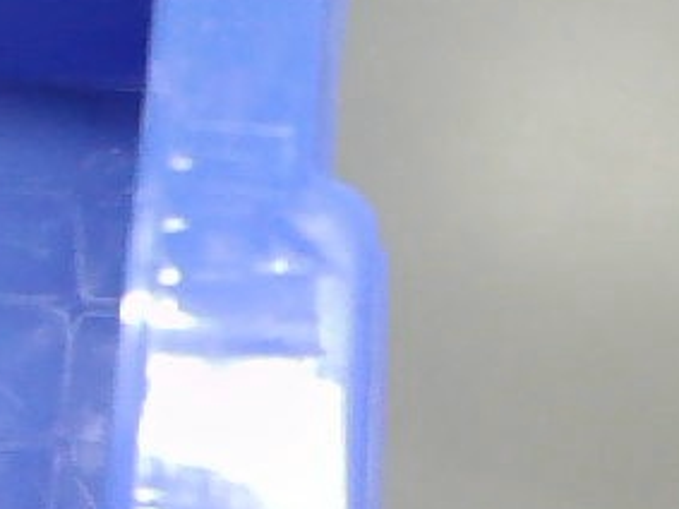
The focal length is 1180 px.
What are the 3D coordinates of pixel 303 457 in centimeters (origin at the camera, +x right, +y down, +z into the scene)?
(-0.3, 1.8, 10.2)

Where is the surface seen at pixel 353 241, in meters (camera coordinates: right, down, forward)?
(0.001, -0.001, 0.113)

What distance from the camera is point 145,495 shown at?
98 millimetres

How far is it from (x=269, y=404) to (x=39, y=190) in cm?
19.9

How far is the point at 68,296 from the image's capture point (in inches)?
11.02

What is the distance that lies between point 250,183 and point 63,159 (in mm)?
188

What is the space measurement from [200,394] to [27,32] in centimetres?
19.0

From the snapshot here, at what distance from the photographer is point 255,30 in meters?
0.119

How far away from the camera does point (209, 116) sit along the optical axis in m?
0.115

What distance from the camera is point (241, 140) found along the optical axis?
118 mm

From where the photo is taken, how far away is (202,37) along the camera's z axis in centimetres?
11.8

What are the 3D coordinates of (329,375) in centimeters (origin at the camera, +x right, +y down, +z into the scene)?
(-0.1, 1.1, 10.6)

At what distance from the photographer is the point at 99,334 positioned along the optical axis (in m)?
0.279

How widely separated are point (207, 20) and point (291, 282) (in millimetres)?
29

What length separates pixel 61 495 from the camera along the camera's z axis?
26.5cm

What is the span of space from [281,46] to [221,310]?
0.028 m

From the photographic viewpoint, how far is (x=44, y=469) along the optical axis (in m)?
0.267
